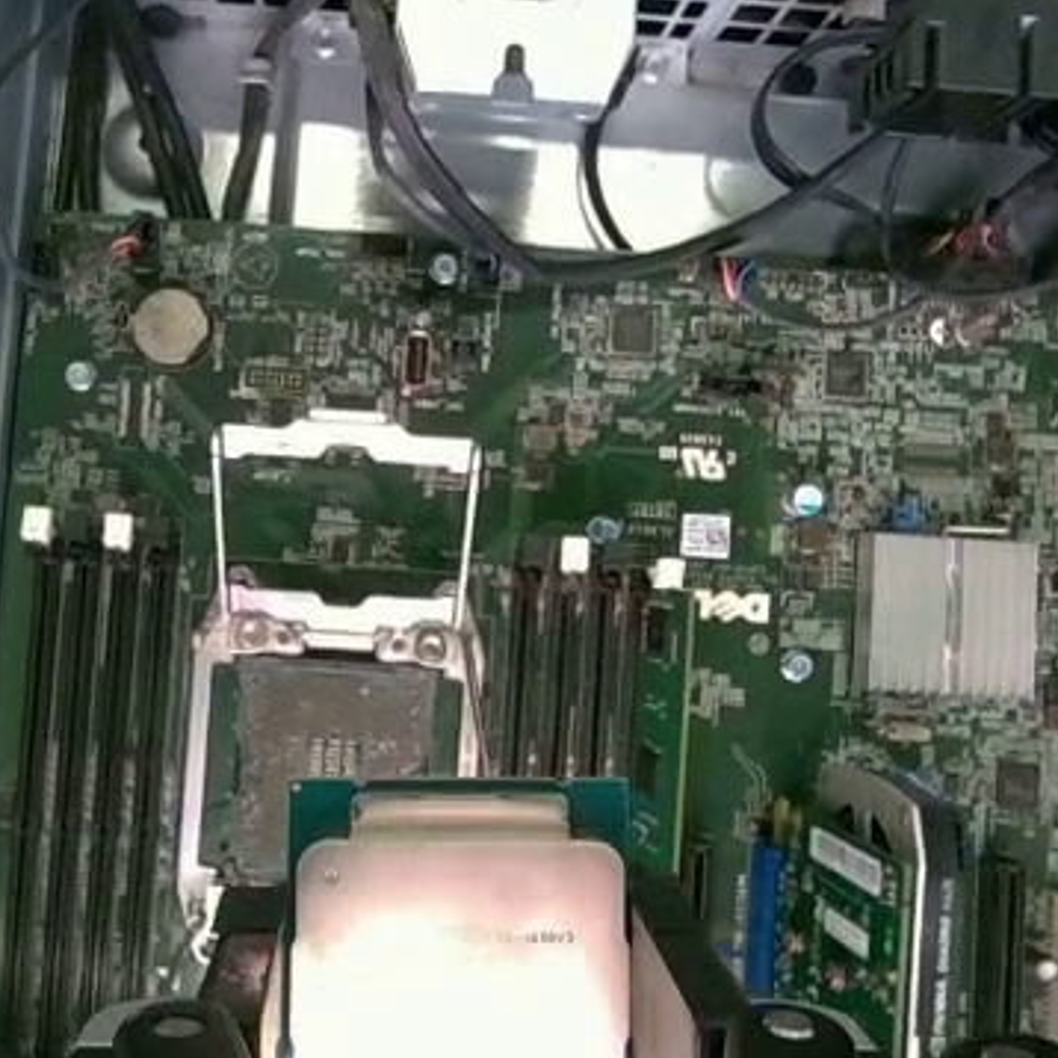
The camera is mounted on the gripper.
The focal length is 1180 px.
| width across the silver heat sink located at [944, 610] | 46 millimetres |
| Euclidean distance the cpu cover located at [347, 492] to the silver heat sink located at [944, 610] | 157 millimetres |
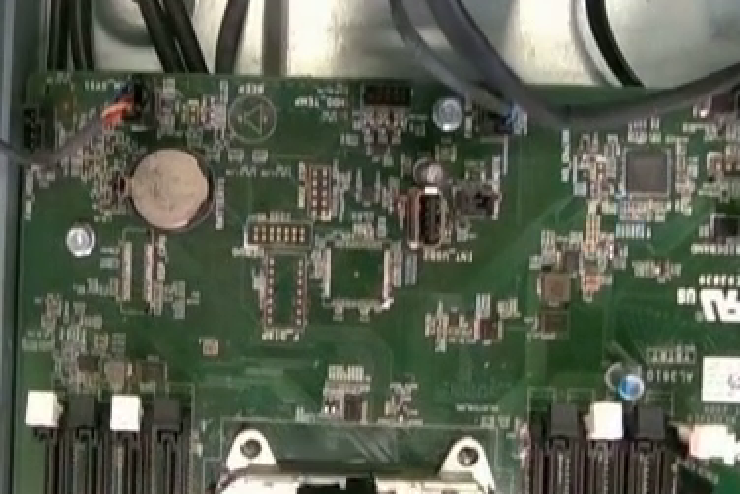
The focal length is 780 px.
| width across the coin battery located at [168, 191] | 20 millimetres |
